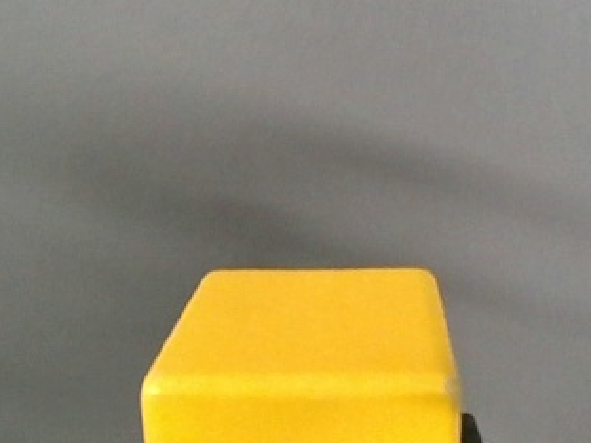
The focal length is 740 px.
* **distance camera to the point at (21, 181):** 32.4 centimetres
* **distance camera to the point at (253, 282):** 15.9 centimetres
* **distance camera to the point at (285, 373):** 11.8 centimetres
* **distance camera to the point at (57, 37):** 30.5 centimetres
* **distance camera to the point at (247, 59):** 28.8 centimetres
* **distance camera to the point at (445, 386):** 11.4 centimetres
